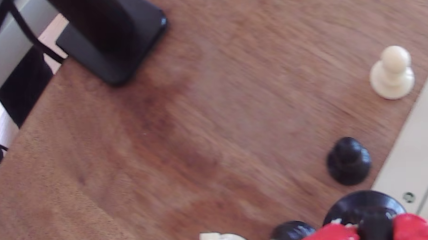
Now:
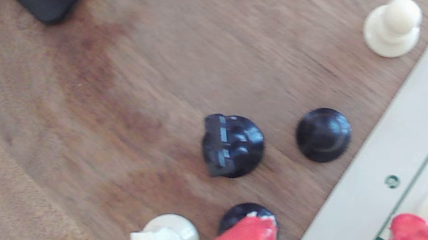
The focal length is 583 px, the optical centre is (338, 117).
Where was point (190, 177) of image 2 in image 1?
[244, 203]
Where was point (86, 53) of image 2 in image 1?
[148, 108]
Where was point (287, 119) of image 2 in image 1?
[318, 152]
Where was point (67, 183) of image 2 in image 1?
[135, 213]
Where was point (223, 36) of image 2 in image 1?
[261, 91]
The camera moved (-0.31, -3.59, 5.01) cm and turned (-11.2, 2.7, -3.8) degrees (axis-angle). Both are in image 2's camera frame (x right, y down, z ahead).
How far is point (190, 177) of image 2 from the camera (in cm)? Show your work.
Match in image 1: (244, 203)
Lens distortion: too large to triangulate
Estimated depth ≈ 19.8 cm
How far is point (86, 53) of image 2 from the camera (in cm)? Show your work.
Match in image 1: (148, 108)
Lens distortion: too large to triangulate
Estimated depth ≈ 19.9 cm
